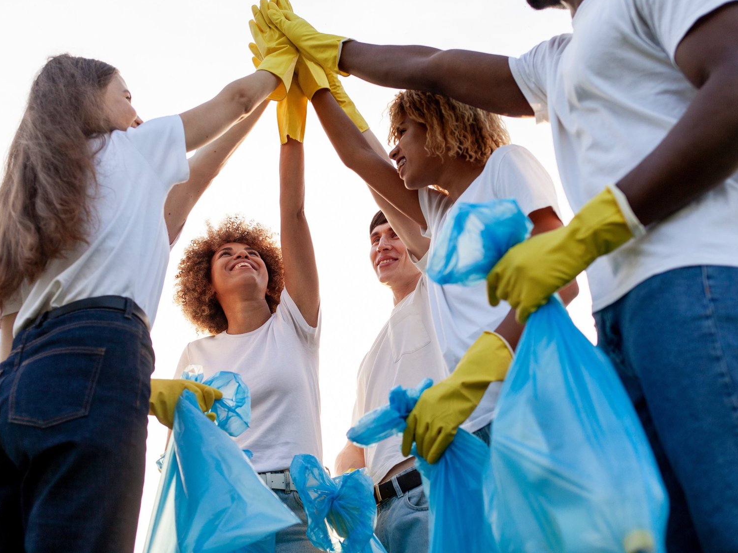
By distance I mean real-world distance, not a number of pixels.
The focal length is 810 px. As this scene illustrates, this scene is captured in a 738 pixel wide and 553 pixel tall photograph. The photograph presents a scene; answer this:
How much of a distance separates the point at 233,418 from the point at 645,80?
1.52m

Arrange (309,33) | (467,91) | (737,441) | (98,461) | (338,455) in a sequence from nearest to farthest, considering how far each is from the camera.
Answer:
(737,441) → (98,461) → (467,91) → (309,33) → (338,455)

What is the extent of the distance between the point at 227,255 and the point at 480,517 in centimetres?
234

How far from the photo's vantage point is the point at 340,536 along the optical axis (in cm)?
257

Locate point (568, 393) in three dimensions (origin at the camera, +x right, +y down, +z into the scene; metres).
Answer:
(0.35, 0.21, 1.42)

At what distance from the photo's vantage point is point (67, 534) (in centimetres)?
160

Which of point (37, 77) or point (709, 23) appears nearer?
point (709, 23)

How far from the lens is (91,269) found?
1866 mm

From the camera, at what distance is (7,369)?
179 centimetres

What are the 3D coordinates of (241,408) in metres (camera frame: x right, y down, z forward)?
(-0.38, 0.40, 2.46)

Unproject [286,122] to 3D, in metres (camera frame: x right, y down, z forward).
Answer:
(-0.33, -0.62, 3.29)

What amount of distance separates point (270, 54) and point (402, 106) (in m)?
0.62

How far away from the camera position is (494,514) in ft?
4.84

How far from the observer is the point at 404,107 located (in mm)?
2787

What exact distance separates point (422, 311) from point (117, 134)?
1528 millimetres

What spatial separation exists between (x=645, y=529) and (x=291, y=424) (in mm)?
1901

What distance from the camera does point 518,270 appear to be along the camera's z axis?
1555 mm

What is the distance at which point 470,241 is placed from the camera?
1644 mm

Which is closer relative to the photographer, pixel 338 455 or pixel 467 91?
pixel 467 91

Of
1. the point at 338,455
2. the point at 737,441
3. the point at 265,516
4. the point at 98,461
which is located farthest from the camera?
the point at 338,455

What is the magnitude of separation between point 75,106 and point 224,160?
33.7 inches

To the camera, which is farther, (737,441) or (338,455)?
(338,455)

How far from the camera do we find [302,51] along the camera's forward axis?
3.06 metres
